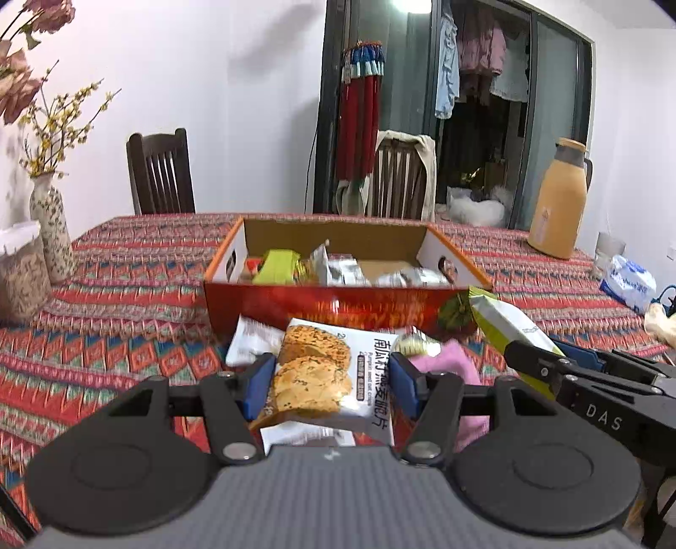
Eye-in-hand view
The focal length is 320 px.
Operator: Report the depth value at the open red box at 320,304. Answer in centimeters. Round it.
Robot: 33 cm
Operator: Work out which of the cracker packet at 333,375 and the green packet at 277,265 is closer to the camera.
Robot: the cracker packet
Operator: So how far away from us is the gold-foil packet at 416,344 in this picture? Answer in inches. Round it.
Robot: 12 in
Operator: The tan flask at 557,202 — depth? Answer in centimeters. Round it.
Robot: 63 cm
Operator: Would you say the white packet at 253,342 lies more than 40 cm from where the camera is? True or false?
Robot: false
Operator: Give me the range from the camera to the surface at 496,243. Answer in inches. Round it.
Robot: 28 in
